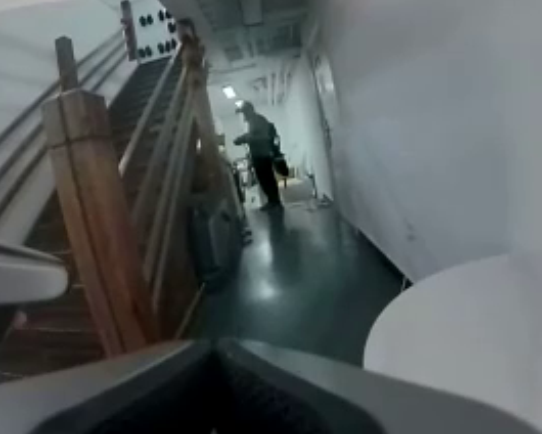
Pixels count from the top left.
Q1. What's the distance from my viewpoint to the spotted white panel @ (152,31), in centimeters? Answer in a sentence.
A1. Measured from the camera, the spotted white panel @ (152,31) is 572.4 cm away.

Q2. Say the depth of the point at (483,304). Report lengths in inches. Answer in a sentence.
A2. The point at (483,304) appears at a camera distance of 16.4 in.

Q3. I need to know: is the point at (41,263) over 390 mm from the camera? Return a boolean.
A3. false

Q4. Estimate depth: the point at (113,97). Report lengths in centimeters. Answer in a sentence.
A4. Measured from the camera, the point at (113,97) is 367.6 cm away.

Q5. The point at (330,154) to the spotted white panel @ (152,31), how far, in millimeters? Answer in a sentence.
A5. The direct distance between the point at (330,154) and the spotted white panel @ (152,31) works out to 5065 mm.

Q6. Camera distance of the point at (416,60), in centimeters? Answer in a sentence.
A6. The point at (416,60) has a depth from the camera of 122.2 cm.

